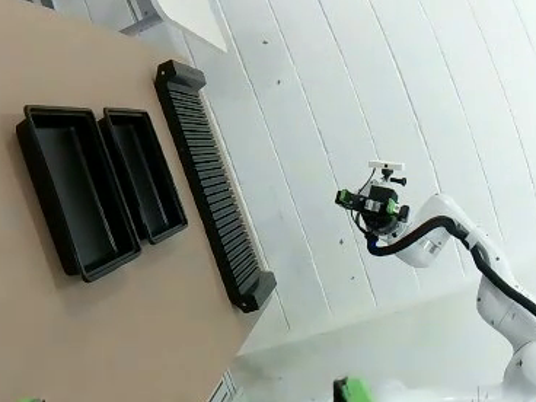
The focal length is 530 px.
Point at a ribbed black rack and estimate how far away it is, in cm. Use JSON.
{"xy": [248, 284], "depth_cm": 96.9}
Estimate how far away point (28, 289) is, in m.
0.466
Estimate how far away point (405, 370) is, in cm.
203.9
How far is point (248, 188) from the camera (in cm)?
212.7
